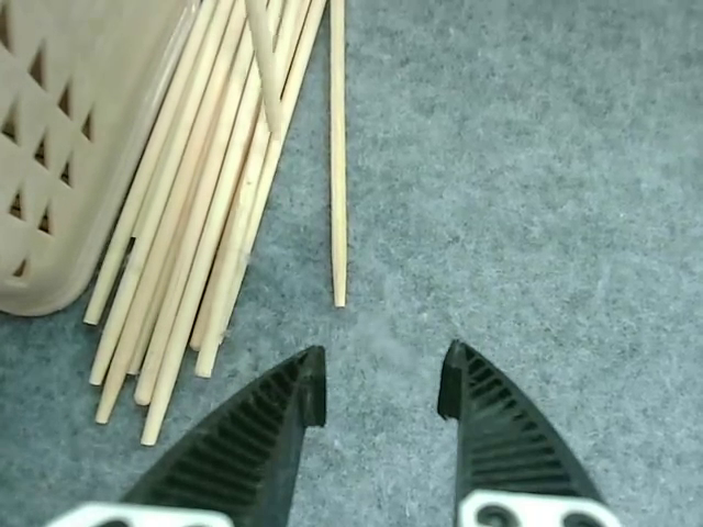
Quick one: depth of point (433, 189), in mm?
approx. 198 millimeters
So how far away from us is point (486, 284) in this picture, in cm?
approx. 19.2 centimeters
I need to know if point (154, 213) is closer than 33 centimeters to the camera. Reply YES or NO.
YES
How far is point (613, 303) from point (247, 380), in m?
approx. 0.143 meters
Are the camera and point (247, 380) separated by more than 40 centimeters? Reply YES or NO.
NO
